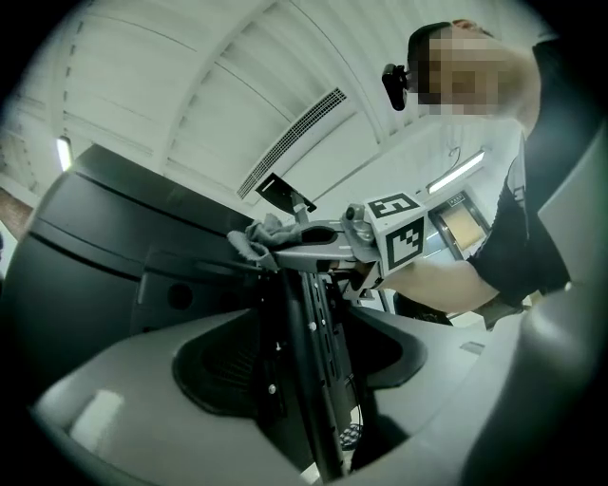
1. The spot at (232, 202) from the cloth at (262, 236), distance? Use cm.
They're about 205.9 cm apart.
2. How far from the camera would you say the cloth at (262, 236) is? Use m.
That's 0.161 m.
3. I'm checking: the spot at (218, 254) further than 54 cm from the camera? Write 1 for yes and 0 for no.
0
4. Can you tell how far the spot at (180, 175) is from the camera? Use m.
It's roughly 1.321 m from the lens.
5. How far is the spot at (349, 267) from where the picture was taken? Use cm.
16.6 cm from the camera.
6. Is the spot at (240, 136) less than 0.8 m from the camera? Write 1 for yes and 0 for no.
0
